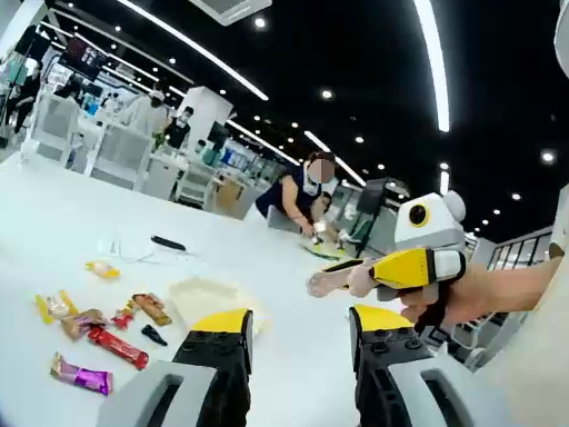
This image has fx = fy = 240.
[INFO] pixel <362, 6> z distance from camera: 1.43 m
[INFO] pixel <239, 80> z distance from camera: 4.07 m
[INFO] pixel <282, 343> z distance from camera: 0.48 m
[INFO] pixel <278, 121> z distance from camera: 5.19 m
[INFO] pixel <125, 58> z distance from camera: 4.05 m
[INFO] pixel <241, 378> z distance from camera: 0.06 m
[INFO] pixel <288, 135> distance to camera: 5.35 m
